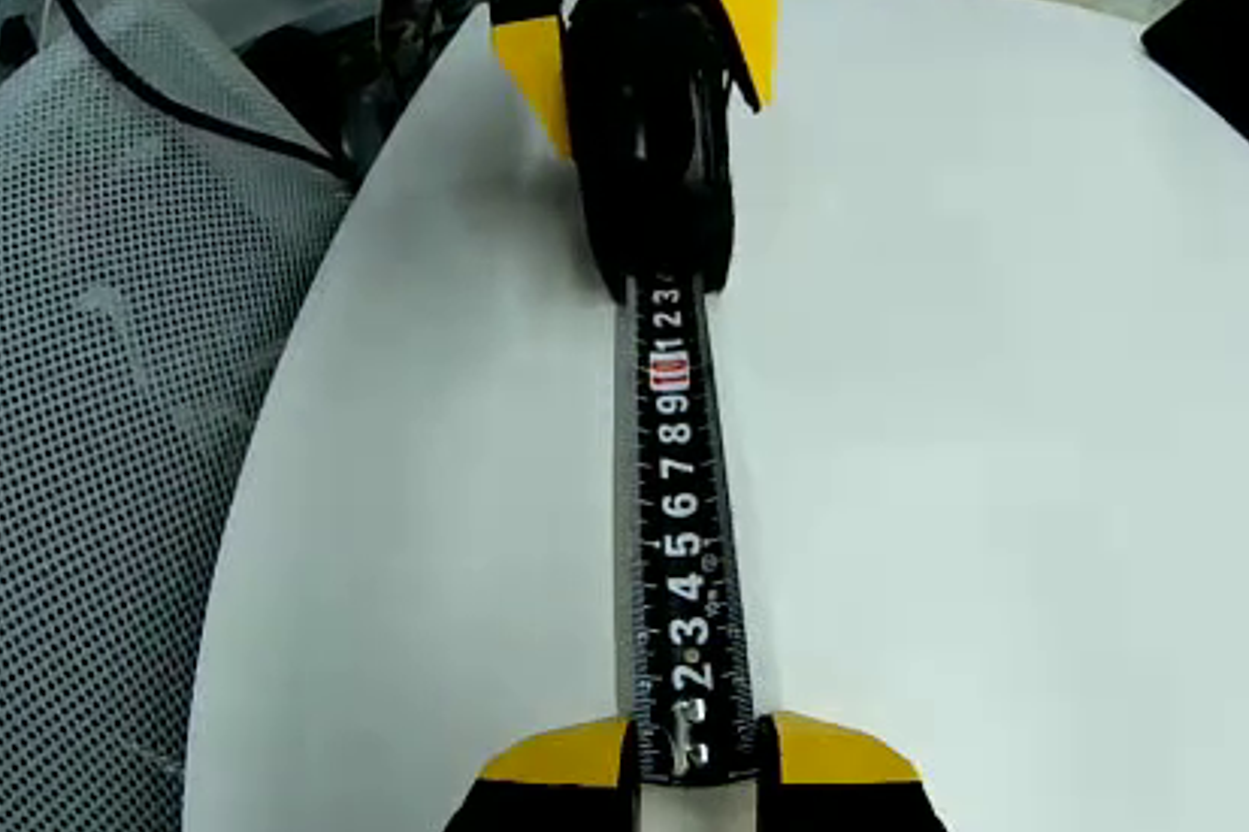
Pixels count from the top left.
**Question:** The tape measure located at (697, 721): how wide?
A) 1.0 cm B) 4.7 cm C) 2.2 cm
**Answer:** C) 2.2 cm

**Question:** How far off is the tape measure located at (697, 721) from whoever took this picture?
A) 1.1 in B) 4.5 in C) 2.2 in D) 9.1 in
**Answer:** B) 4.5 in

